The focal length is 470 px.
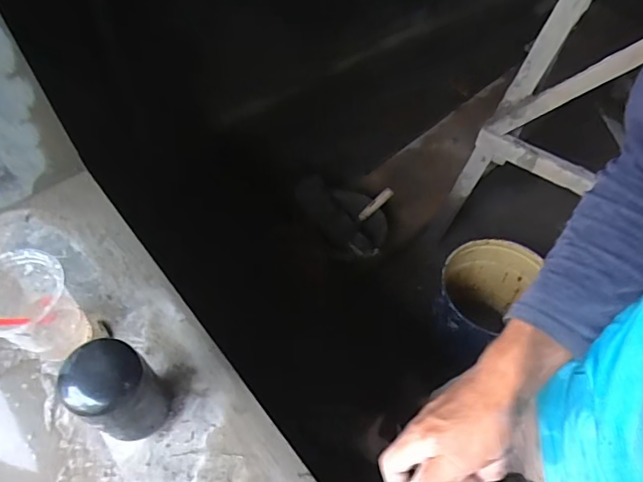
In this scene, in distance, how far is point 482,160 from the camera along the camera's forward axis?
1.339 metres

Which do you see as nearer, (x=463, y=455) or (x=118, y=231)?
(x=463, y=455)

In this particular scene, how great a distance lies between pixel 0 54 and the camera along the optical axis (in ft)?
1.675

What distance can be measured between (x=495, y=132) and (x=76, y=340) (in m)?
1.114

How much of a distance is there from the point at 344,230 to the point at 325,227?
0.201 feet

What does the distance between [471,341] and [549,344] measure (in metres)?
1.055

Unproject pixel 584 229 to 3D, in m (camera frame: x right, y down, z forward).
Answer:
(0.225, -0.010, 0.404)

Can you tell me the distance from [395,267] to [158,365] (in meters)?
1.102

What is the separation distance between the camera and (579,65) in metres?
2.100

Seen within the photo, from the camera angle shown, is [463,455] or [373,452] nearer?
[463,455]

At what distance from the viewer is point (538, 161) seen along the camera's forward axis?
4.046 ft

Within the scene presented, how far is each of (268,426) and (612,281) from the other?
34.9cm

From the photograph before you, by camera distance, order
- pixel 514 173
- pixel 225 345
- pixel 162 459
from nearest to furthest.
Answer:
pixel 162 459, pixel 225 345, pixel 514 173

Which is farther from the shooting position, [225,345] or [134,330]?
[225,345]

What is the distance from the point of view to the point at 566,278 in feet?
1.278

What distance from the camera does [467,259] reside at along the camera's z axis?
1.333 m

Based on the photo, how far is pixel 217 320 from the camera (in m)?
1.431

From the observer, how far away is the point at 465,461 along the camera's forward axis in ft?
1.198

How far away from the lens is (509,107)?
3.965 feet

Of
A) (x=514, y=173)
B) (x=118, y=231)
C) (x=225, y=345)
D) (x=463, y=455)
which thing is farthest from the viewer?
(x=514, y=173)

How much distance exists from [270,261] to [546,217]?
40.09 inches

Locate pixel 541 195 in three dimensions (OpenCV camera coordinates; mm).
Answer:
(784, -162, 1678)

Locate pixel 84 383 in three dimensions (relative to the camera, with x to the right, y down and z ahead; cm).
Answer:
(-19.4, 11.6, 38.5)
